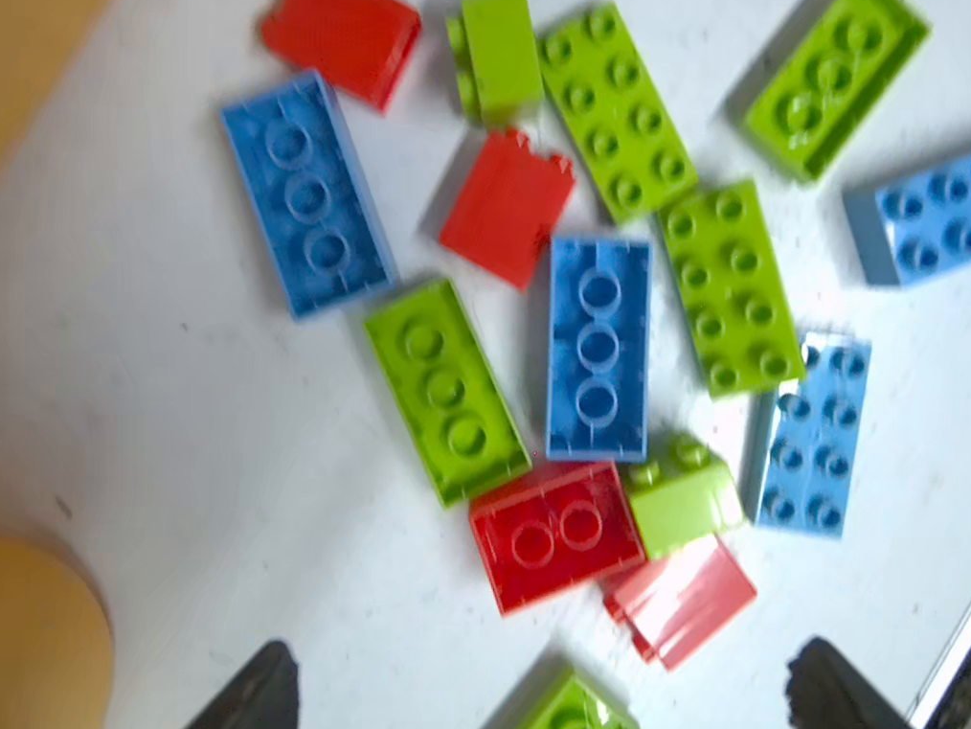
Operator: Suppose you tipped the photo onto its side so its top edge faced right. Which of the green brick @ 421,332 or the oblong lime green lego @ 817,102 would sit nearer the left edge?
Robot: The green brick.
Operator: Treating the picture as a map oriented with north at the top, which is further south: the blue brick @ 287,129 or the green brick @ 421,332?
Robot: The green brick.
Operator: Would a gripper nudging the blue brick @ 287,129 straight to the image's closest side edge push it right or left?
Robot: Left.
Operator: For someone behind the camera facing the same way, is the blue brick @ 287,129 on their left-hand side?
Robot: Yes.
